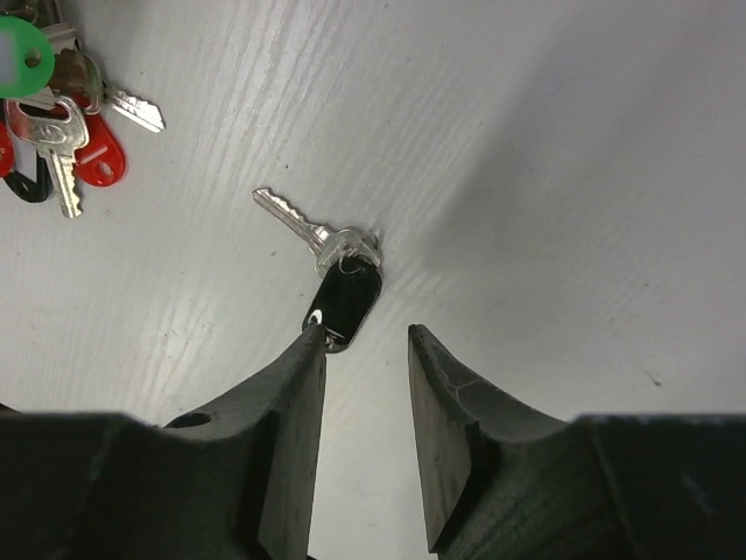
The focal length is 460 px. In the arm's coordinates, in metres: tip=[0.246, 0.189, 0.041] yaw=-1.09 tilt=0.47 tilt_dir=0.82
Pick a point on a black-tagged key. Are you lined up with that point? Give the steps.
Black-tagged key: at (347, 294)
Where the gripper would land: (379, 295)
Offset right in the picture ≈ -0.012 m
Offset up in the picture ≈ 0.001 m
Picture right, in the arm's axes = (cos(yaw), sin(yaw)) = (cos(-1.09), sin(-1.09)) = (0.462, -0.887)
Picture up, in the arm's axes = (-sin(yaw), cos(yaw)) = (0.887, 0.462)
Move = offset right · picture right + offset up · picture up = -0.012 · (0.462, -0.887) + 0.001 · (0.887, 0.462) = (-0.005, 0.011) m
Target = tip + move = (0.246, 0.189) + (-0.005, 0.011) = (0.241, 0.200) m
Length of the move = √((-0.005)² + 0.011²) = 0.012 m
Lined up (within 0.02 m)? 0.012 < 0.02, so yes
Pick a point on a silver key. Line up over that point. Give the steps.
Silver key: at (330, 244)
Where the gripper would land: (379, 295)
Offset right in the picture ≈ -0.020 m
Offset up in the picture ≈ 0.017 m
Picture right, in the arm's axes = (cos(yaw), sin(yaw)) = (cos(-1.09), sin(-1.09)) = (0.462, -0.887)
Picture up, in the arm's axes = (-sin(yaw), cos(yaw)) = (0.887, 0.462)
Move = offset right · picture right + offset up · picture up = -0.020 · (0.462, -0.887) + 0.017 · (0.887, 0.462) = (0.006, 0.026) m
Target = tip + move = (0.246, 0.189) + (0.006, 0.026) = (0.252, 0.215) m
Length of the move = √(0.006² + 0.026²) = 0.027 m
Lined up before moving (within 0.02 m)? 0.027 ≥ 0.02, so no
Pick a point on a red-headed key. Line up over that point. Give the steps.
Red-headed key: at (101, 160)
Where the gripper would land: (379, 295)
Offset right in the picture ≈ -0.105 m
Offset up in the picture ≈ 0.047 m
Picture right, in the arm's axes = (cos(yaw), sin(yaw)) = (cos(-1.09), sin(-1.09)) = (0.462, -0.887)
Picture up, in the arm's axes = (-sin(yaw), cos(yaw)) = (0.887, 0.462)
Move = offset right · picture right + offset up · picture up = -0.105 · (0.462, -0.887) + 0.047 · (0.887, 0.462) = (-0.007, 0.115) m
Target = tip + move = (0.246, 0.189) + (-0.007, 0.115) = (0.239, 0.304) m
Length of the move = √((-0.007)² + 0.115²) = 0.115 m
Lined up before moving (within 0.02 m)? 0.115 ≥ 0.02, so no
